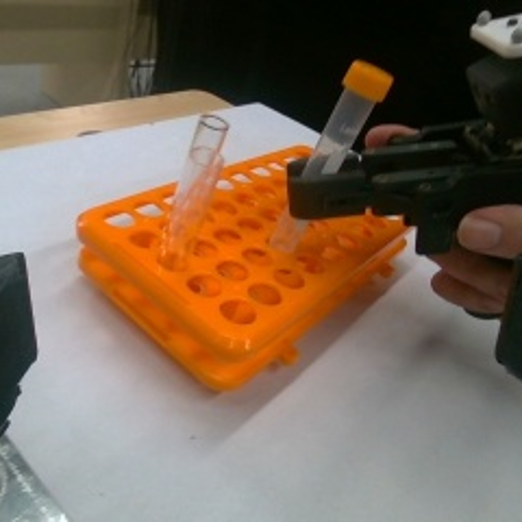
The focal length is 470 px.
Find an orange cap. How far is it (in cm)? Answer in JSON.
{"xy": [366, 81], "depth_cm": 22.0}
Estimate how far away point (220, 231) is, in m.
0.28
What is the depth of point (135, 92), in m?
1.88
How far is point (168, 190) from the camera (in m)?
0.30
